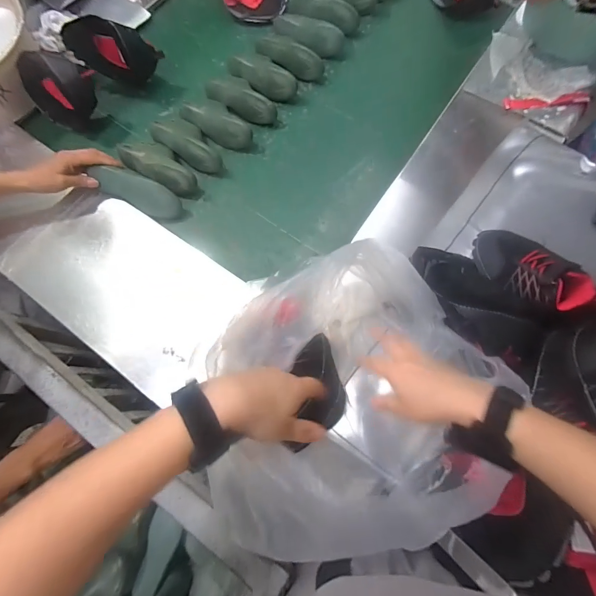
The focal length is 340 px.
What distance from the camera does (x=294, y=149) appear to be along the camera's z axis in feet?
2.32

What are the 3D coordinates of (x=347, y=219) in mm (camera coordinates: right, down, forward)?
(100, -156, 650)

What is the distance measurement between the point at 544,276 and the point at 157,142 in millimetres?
765

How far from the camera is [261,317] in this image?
40.9 cm

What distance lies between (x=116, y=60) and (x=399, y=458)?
96.1 cm

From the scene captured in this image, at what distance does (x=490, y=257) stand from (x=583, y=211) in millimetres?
235

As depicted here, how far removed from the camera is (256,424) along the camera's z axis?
0.28m

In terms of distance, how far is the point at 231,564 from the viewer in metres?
0.43

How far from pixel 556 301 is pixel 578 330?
5.3 centimetres

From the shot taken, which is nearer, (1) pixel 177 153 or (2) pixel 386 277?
(2) pixel 386 277

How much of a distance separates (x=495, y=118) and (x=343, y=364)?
608 millimetres

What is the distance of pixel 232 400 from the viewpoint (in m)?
0.28

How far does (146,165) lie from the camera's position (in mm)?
666

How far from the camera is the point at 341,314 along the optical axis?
0.59 meters

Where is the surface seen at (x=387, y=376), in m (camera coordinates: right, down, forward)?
(0.099, 0.084, 0.374)

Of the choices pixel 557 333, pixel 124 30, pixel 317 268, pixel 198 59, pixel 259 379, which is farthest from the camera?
pixel 198 59

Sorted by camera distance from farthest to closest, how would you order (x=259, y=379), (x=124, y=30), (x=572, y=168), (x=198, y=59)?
(x=198, y=59) > (x=124, y=30) > (x=572, y=168) > (x=259, y=379)

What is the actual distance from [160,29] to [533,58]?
90.2 cm

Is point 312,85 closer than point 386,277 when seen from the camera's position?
No

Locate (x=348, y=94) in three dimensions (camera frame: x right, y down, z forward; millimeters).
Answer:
(121, -484, 764)

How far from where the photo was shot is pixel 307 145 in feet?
2.31

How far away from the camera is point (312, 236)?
0.66m
